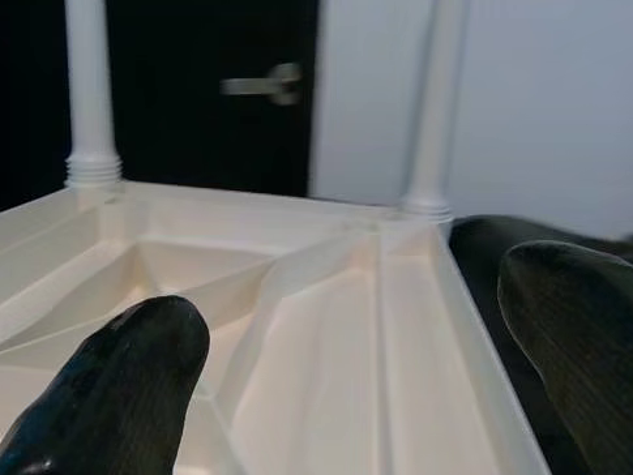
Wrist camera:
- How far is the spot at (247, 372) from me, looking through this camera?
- About 11 inches from the camera.
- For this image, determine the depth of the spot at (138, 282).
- About 16 inches from the camera.
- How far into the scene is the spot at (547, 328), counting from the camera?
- 3 inches from the camera.
